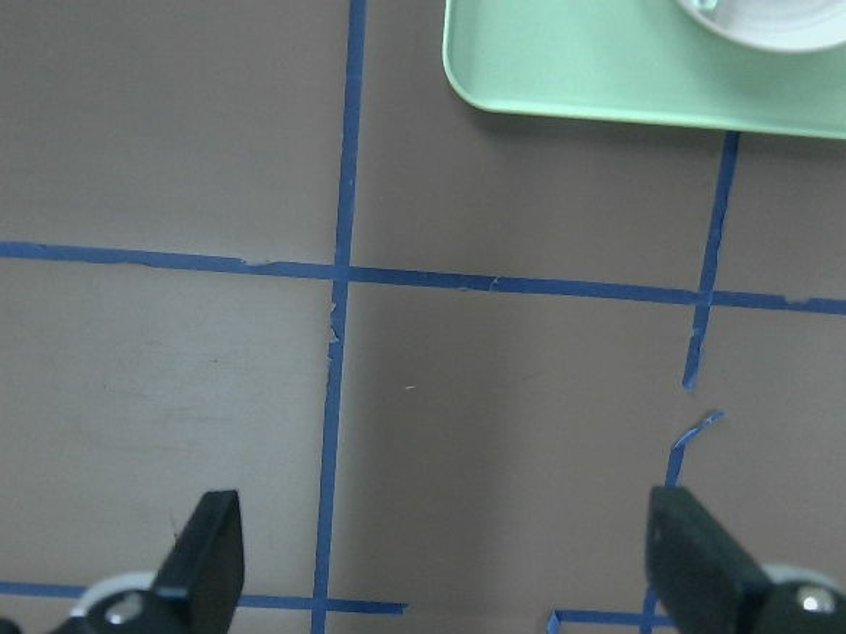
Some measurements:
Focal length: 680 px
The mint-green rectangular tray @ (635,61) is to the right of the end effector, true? yes
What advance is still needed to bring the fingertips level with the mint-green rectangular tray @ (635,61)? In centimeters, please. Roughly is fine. 30 cm
